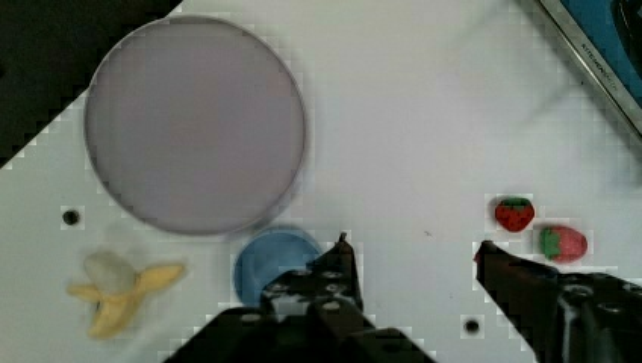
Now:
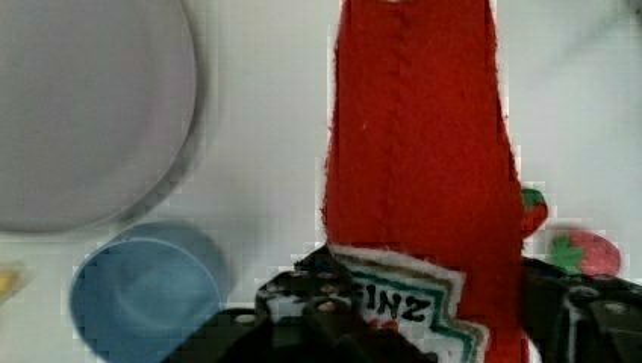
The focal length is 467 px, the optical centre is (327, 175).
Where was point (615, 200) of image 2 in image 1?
[435, 149]
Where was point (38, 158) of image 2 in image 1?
[67, 132]
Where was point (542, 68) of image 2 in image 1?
[394, 66]
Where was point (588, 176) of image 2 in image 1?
[419, 135]
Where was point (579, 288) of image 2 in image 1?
on the gripper
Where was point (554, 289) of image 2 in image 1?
on the gripper
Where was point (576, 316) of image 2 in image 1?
on the gripper
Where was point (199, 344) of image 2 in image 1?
on the gripper
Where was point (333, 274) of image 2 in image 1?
on the gripper
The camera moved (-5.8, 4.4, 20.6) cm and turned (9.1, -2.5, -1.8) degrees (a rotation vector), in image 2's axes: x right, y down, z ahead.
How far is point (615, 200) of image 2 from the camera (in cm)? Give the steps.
Same point in image 1: (435, 149)
Lens distortion: small
Corrected for the turn = (435, 149) rotated by (-9.1, 2.5, 1.8) degrees = (457, 227)
Disparity in x = 457 - 615 = -158 px
Pixels from centre = 457 - 327 = 130 px
Depth = (focal length * move right - pixels from centre * move ahead) / disparity = (467 * (-5.8) - 130 * 20.6) / (-158) = (-2708.6 - 2678) / (-158) = -5386.6 / (-158) = 34.1 cm
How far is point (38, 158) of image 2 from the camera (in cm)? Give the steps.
Same point in image 1: (67, 132)
Lens distortion: small
Corrected for the turn = (67, 132) rotated by (-9.1, 2.5, 1.8) degrees = (94, 199)
Disparity in x = 94 - 38 = 56 px
Pixels from centre = 94 - 327 = -233 px
Depth = (focal length * move right - pixels from centre * move ahead) / disparity = (467 * (-5.8) - (-233) * 20.6) / 56 = (-2708.6 - (-4799.8)) / 56 = 2091.2 / 56 = 37.3 cm
